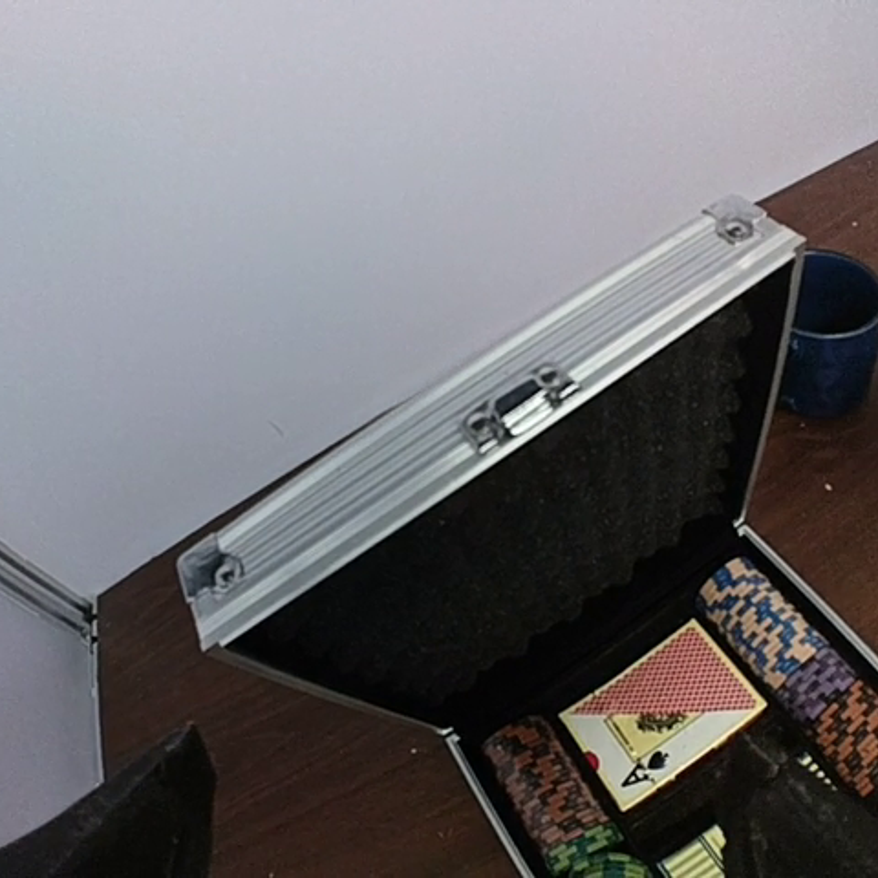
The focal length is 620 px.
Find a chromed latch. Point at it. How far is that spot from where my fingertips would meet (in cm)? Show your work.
Where the fingertips would meet: at (465, 776), depth ≈ 9.3 cm
Chromed latch: at (525, 406), depth ≈ 14.6 cm
Forward = object depth − fingertip depth = 14.6 − 9.3 = 5.3 cm
Right of the fingertips ≈ 1.5 cm
Down from the fingertips ≈ -6.5 cm
Straight-line distance = √(forward² + right² + down²) = √(5.3² + 1.5² + (-6.5)²) = 8.5 cm
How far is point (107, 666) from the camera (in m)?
0.48
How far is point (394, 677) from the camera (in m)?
0.25
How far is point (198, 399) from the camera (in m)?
0.48
